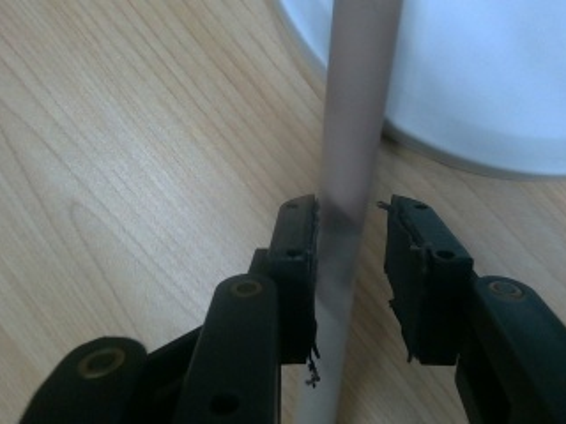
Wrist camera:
Question: What distance separates the spot at pixel [354, 393] from the camera?
Answer: approximately 13.7 centimetres

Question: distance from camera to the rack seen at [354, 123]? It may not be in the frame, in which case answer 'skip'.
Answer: skip

Question: distance camera the handle seen at [347, 133]
It may not be in the frame, in which case answer 'skip'.
Answer: approximately 10.1 centimetres

